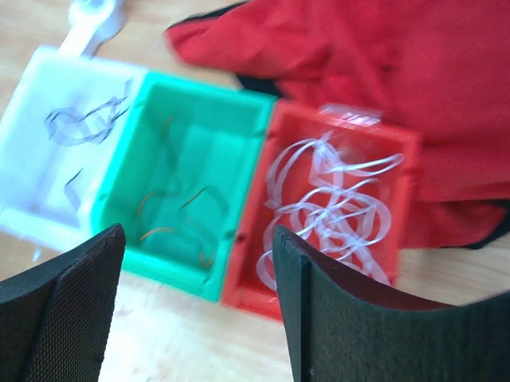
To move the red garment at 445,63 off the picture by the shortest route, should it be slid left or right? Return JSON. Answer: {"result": "right"}
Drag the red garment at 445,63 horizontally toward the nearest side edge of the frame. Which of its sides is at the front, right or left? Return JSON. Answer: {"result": "right"}
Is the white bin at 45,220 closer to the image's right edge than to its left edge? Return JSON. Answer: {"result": "no"}
